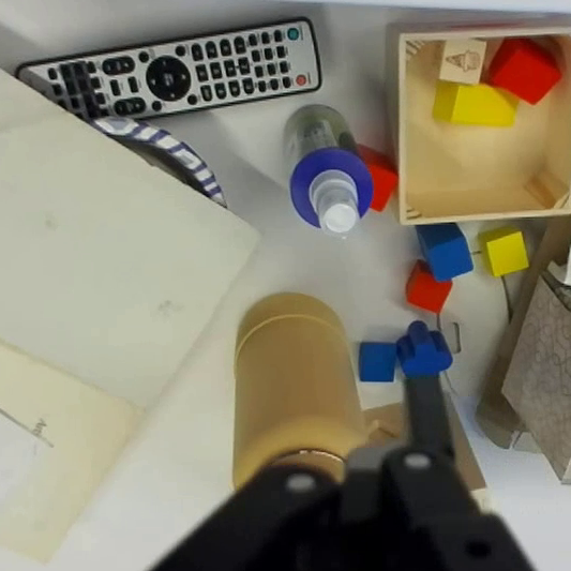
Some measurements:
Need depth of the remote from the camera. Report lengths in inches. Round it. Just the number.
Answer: 22
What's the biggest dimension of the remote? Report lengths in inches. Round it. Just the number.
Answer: 7
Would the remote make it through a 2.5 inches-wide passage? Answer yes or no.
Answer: Yes
